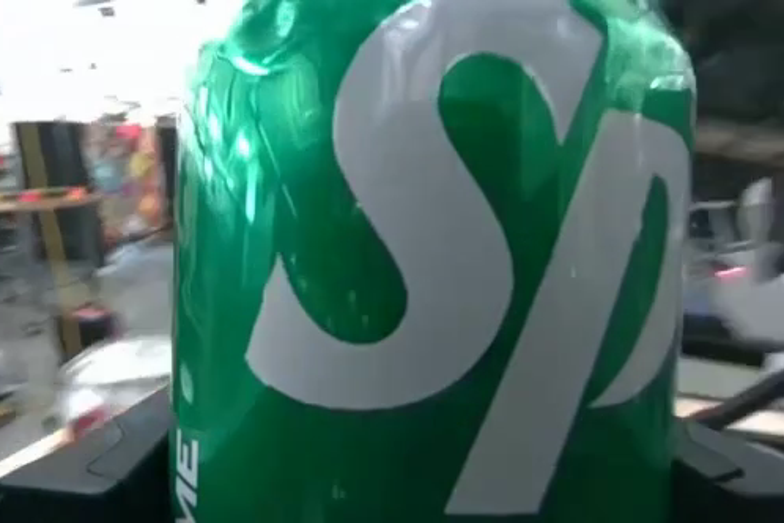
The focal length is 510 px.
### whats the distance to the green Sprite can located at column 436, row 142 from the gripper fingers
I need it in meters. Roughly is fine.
approx. 0.07m

